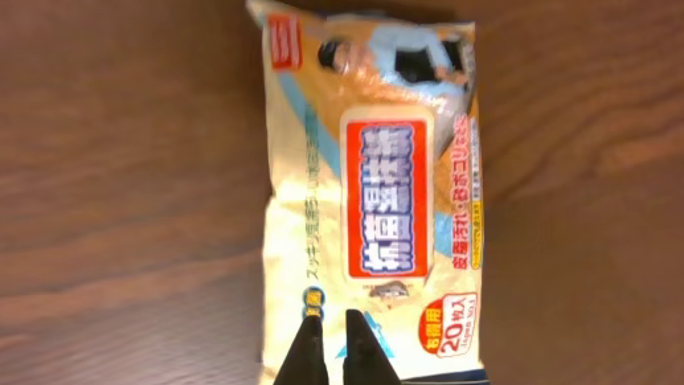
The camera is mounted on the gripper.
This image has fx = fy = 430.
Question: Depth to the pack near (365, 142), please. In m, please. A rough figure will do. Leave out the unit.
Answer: 0.22

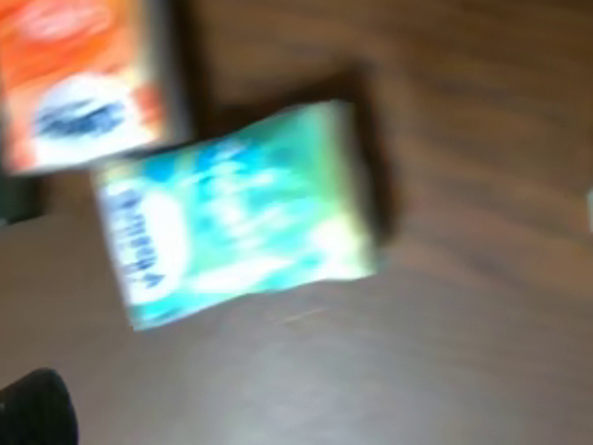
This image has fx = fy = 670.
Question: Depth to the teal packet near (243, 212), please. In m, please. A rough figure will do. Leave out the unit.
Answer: 0.19

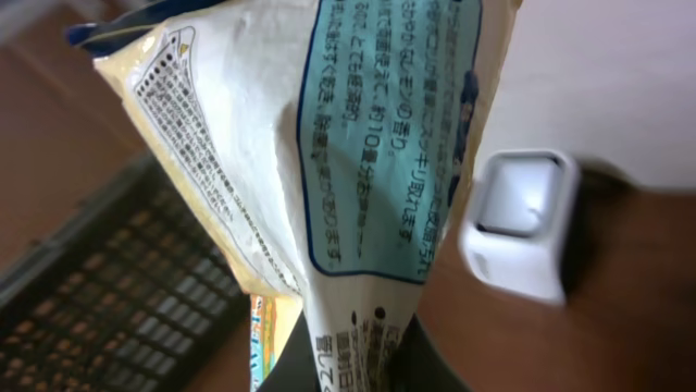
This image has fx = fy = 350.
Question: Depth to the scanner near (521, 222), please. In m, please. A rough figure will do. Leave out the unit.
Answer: 0.31

